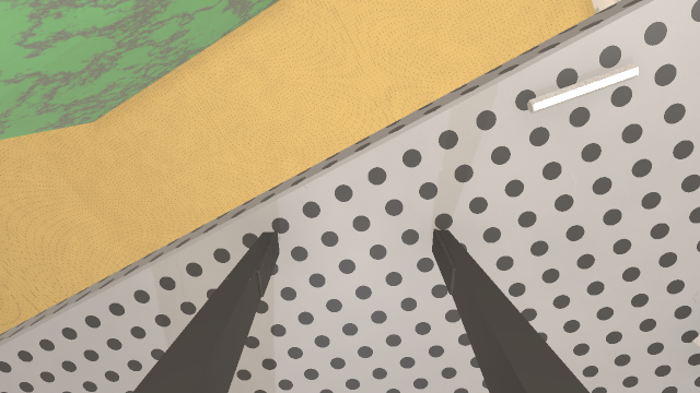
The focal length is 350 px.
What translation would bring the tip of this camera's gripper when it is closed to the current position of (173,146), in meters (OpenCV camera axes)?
(-0.578, -0.185, 0.950)

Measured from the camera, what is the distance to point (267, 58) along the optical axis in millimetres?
1034

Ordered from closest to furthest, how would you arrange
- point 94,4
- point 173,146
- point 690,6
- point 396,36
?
point 690,6, point 94,4, point 396,36, point 173,146

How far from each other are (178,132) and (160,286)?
104.7 cm

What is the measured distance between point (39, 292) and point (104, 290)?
157.8 cm

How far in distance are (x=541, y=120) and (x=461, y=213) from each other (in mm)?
58

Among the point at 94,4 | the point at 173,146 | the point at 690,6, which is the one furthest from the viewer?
the point at 173,146

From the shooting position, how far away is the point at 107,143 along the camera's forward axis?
3.718 ft

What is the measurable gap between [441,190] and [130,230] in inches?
53.27

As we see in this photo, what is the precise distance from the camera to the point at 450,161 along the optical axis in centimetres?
17.2

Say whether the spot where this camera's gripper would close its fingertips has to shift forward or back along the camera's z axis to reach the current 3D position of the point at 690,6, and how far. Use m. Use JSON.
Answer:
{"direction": "back", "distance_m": 0.035}

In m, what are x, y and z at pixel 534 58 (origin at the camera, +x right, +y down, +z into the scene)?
(0.083, -0.062, 0.157)

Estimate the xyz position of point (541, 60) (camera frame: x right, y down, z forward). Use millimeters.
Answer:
(86, -61, 155)

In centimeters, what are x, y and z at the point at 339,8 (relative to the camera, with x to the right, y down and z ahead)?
(-2.9, -53.4, 98.4)

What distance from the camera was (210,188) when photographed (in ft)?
3.862

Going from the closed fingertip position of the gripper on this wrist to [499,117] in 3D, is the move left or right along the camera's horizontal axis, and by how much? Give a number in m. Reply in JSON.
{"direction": "right", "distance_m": 0.068}

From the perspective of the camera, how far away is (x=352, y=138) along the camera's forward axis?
1.108 meters

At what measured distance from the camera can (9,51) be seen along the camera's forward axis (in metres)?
0.517

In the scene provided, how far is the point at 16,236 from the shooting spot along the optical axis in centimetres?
125.8

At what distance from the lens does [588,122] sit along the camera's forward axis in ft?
0.538

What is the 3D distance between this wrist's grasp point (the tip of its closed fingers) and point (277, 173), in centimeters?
100.7

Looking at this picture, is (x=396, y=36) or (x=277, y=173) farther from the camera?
(x=277, y=173)

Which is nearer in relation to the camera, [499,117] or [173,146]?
[499,117]

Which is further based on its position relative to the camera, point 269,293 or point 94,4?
point 94,4

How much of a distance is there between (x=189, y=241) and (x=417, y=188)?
12.7 cm

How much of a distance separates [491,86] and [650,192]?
0.100 metres

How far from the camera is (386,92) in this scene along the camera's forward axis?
1.058m
